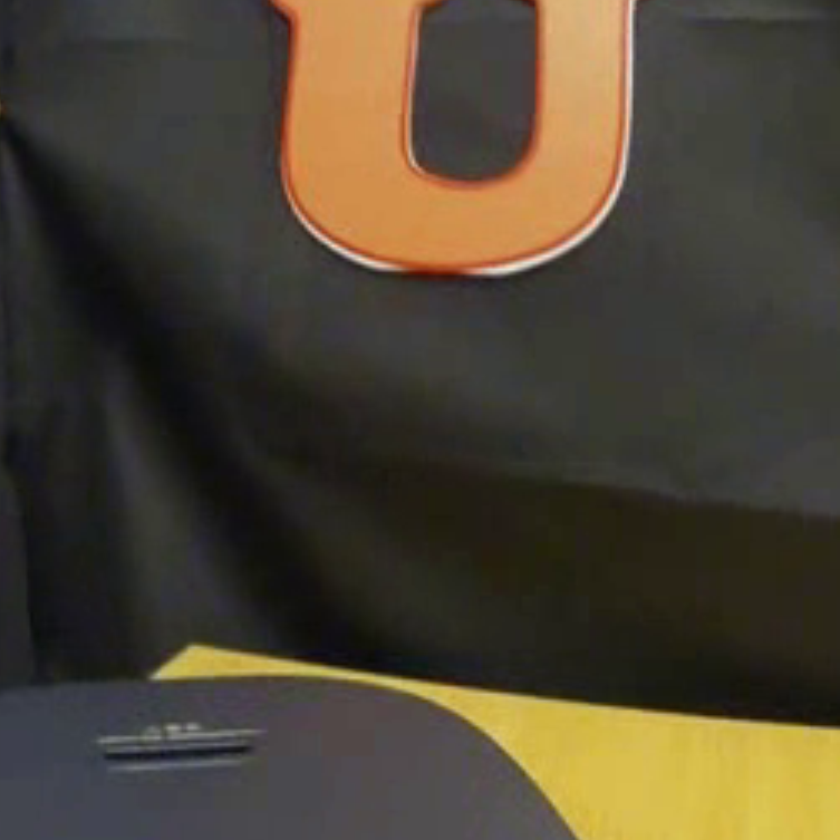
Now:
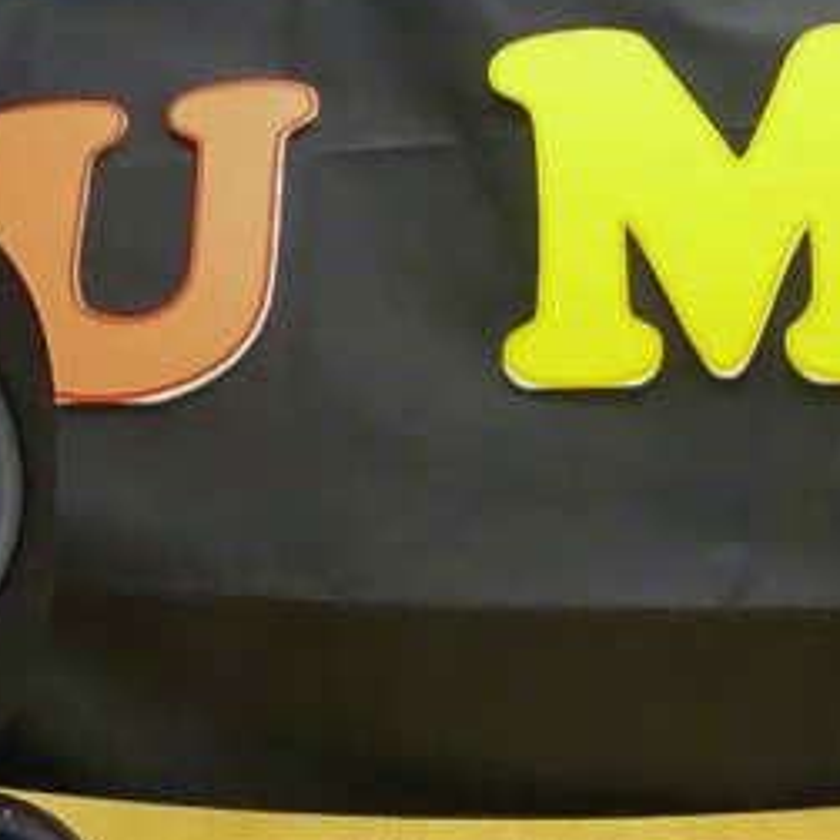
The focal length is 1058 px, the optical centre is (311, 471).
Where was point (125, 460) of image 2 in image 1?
[466, 334]
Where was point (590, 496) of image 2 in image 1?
out of view
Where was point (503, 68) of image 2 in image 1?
out of view
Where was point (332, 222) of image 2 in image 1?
[687, 93]
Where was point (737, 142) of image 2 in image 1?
out of view
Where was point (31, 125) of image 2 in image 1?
out of view
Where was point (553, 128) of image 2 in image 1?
out of view
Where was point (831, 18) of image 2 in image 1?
out of view
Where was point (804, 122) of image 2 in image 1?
out of view
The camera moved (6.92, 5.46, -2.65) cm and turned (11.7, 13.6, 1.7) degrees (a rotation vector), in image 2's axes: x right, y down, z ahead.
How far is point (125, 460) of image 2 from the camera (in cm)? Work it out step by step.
In image 1: (466, 334)
Lens distortion: too large to triangulate
Estimated depth ≈ 76.8 cm
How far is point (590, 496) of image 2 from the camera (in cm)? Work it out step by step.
In image 1: out of view, so can't triangulate
Estimated depth ≈ 66.6 cm
